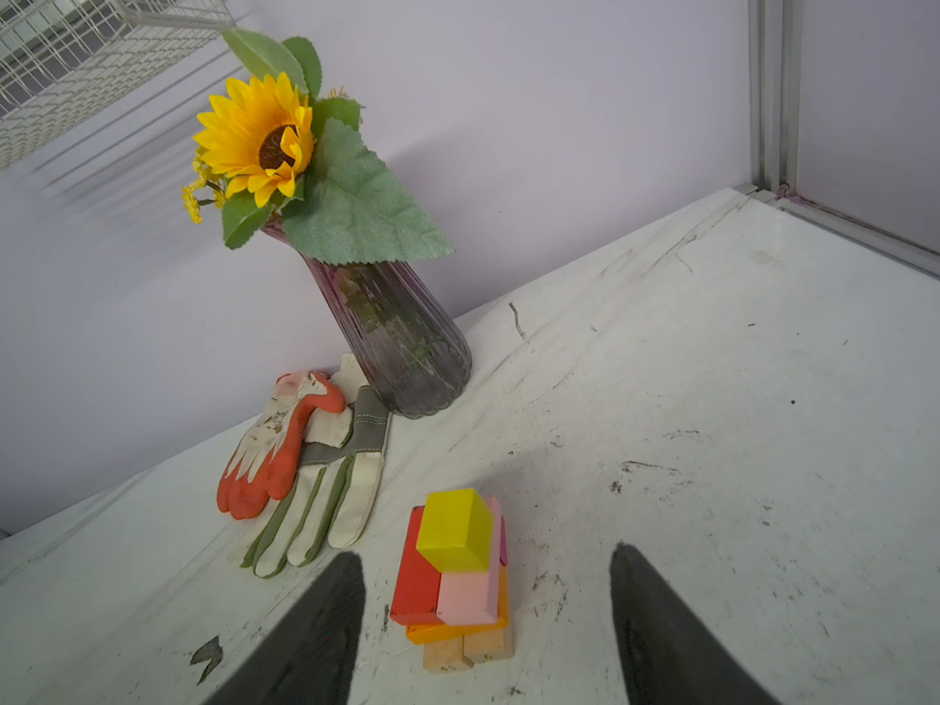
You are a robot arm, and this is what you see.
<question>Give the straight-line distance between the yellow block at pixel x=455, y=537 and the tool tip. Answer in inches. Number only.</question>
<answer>4.5</answer>
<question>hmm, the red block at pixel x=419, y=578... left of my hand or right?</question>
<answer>left</answer>
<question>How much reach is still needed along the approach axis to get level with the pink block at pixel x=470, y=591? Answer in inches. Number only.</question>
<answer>2.7</answer>
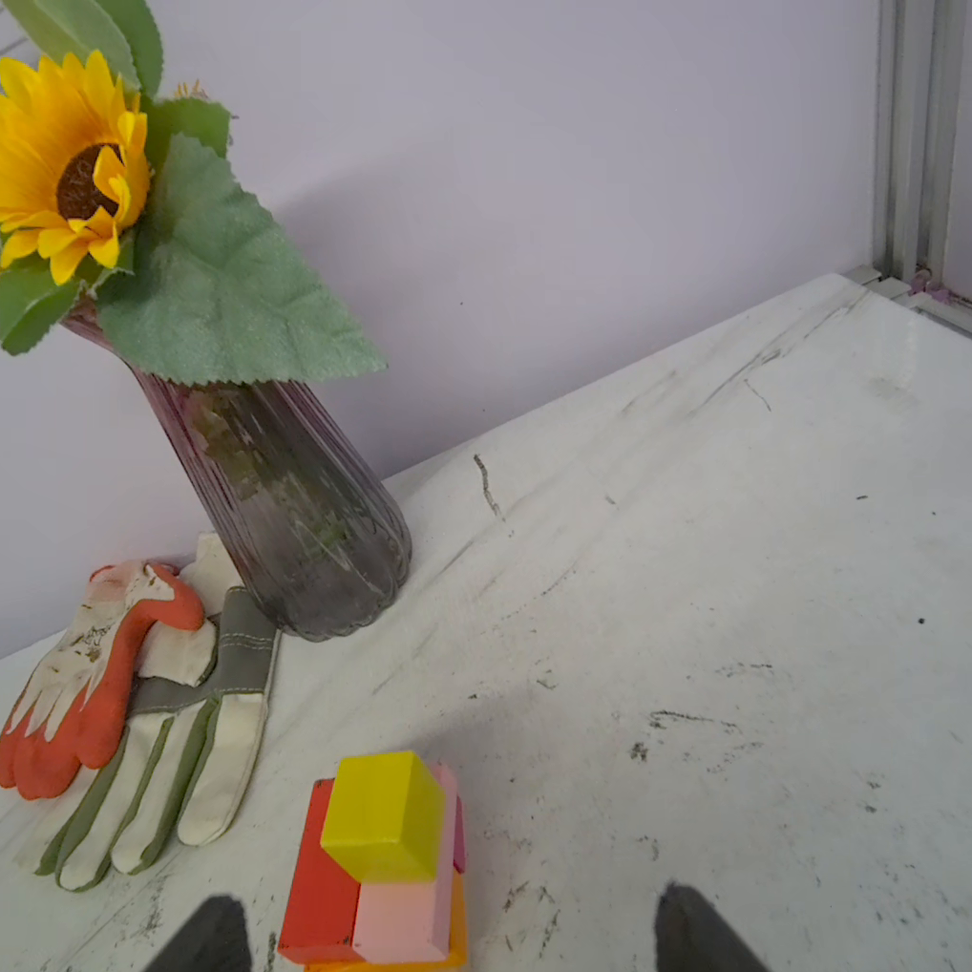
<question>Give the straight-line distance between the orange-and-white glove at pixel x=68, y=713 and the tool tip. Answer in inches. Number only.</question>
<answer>15.1</answer>
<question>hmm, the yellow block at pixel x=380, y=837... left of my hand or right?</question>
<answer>left</answer>
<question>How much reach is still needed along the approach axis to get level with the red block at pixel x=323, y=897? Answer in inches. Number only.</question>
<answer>3.6</answer>
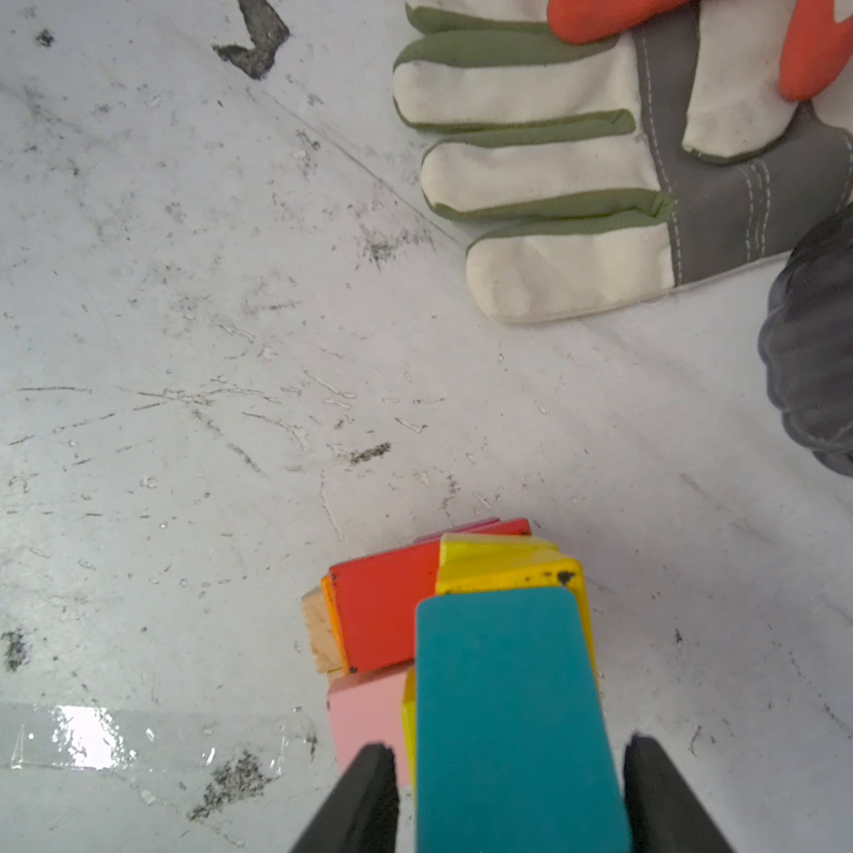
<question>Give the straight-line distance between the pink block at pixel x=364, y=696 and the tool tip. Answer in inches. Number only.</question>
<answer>2.9</answer>
